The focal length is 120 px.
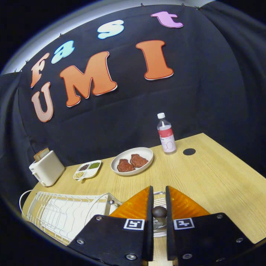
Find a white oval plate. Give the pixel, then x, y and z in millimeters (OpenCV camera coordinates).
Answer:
(132, 161), at (-4, 143, 509)

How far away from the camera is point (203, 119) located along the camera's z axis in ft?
1.967

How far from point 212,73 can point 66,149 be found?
1.122 meters

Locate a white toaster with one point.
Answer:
(46, 168)

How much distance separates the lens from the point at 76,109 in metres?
0.698

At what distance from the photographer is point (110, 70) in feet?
1.937

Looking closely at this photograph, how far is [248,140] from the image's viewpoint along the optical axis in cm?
50.4

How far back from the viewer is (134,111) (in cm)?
65.3

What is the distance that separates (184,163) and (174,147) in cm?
10.9

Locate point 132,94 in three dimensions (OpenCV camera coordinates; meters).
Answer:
(-0.010, -0.237, 0.623)

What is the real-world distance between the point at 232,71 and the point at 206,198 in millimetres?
693

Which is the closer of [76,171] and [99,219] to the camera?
[99,219]

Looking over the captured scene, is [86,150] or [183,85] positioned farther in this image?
[86,150]

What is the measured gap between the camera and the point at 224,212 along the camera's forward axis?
0.479 feet

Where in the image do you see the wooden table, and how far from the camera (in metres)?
(221, 184), 0.226 metres

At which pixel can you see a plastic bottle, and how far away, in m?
(166, 134), 0.469 m

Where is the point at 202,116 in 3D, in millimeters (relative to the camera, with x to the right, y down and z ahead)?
(384, -115, 598)

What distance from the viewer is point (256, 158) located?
476 mm

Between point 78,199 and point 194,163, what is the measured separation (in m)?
0.458

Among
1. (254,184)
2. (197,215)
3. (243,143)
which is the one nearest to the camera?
(197,215)

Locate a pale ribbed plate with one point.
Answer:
[160, 201]

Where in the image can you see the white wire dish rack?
(66, 214)

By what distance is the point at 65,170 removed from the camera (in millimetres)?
690
